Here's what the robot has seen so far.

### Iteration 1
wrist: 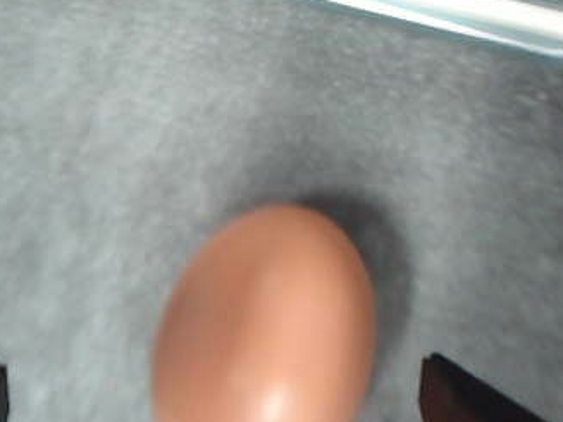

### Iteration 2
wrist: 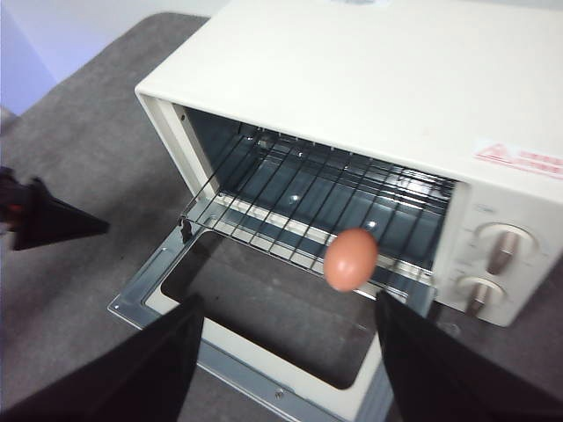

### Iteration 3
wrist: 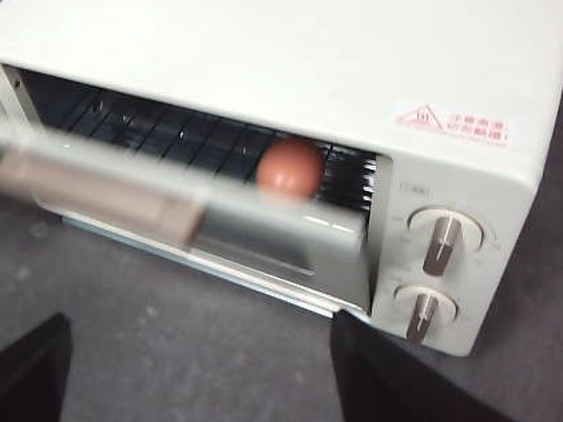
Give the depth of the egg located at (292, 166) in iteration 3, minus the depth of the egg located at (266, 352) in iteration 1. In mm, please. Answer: 265
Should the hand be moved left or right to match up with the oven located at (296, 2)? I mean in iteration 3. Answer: right
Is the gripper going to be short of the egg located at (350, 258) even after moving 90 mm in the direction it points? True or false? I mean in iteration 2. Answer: true
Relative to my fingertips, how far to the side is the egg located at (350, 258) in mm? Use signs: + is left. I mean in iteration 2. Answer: -54
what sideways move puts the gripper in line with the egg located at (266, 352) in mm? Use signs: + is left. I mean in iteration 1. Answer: -9
